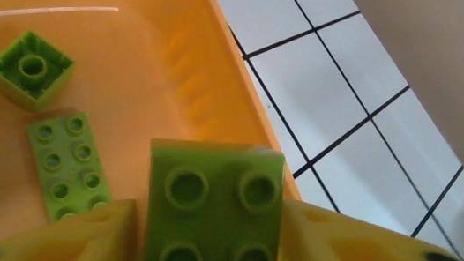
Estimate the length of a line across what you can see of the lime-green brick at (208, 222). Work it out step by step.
Physical size ≈ 3.0 cm
Opposite edges: (147, 218), (280, 228)
Size in the image = sqrt((280 - 147)^2 + (228 - 218)^2) = 133 px
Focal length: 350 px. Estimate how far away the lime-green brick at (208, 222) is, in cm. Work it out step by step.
Distance = focal length * physical size / size in the image = 350 * 3.0 / 133 = 7.9 cm
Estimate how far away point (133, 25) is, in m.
0.25
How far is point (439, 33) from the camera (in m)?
0.41
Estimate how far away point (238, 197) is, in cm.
7.9
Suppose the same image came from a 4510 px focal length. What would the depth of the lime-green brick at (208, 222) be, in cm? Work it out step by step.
Distance = focal length * physical size / size in the image = 4510 * 3.0 / 133 = 101.7 cm
